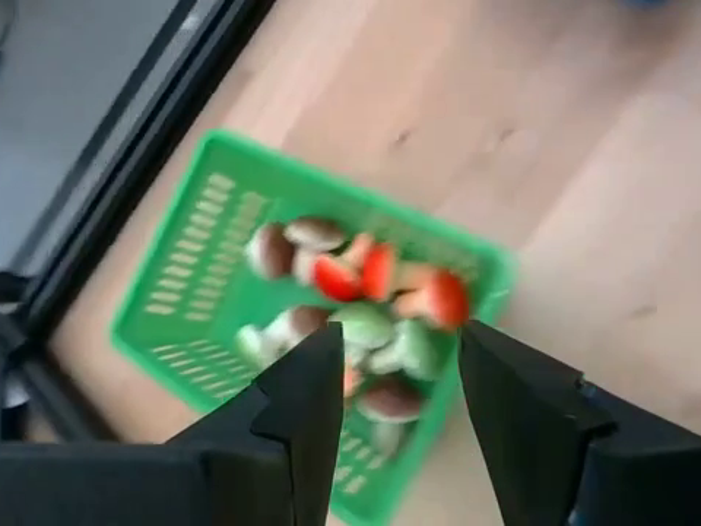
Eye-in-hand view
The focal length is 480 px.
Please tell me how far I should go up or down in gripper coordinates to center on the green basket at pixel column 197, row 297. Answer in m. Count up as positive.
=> -0.044
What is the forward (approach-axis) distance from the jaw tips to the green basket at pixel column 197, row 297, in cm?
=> 13.1
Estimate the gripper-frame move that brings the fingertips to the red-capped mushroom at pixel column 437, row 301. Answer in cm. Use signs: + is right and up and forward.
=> (2.5, -2.8, 9.1)
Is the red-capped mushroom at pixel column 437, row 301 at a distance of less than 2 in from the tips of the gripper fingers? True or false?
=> False.
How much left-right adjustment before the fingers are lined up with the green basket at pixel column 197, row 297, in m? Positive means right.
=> -0.093
